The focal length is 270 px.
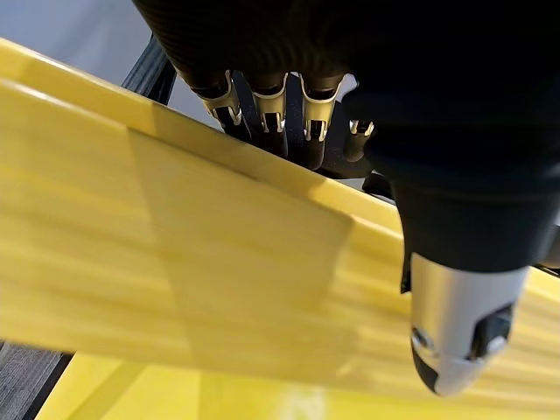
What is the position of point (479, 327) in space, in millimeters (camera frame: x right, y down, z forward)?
(54, 29, 77)

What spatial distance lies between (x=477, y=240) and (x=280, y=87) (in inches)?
4.62

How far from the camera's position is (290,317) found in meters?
0.135

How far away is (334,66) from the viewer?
7.9 centimetres

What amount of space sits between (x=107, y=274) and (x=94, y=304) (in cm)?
1.8

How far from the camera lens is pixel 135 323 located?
12.5 cm

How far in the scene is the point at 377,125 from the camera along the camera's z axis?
70mm

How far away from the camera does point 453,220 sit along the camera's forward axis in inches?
2.58

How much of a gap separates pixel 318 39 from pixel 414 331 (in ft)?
0.315

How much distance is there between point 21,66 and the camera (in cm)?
8.5

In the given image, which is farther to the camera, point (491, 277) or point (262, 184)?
point (262, 184)

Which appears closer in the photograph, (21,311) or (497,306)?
(497,306)

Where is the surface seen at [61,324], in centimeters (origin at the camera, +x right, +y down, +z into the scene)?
(-9.9, 4.3, 12.1)

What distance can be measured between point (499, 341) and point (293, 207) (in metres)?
0.079

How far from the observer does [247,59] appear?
0.087 meters

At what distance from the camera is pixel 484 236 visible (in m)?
0.065

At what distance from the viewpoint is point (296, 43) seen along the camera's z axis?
7.6cm

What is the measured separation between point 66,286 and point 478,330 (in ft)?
0.492

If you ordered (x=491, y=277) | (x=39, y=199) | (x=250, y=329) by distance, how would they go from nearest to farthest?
1. (x=491, y=277)
2. (x=39, y=199)
3. (x=250, y=329)

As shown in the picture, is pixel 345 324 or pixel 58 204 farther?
pixel 345 324

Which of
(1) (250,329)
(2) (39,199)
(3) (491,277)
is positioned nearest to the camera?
(3) (491,277)

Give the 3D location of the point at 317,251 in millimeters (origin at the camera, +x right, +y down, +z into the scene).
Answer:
(14, 11, 120)

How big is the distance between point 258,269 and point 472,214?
0.083m
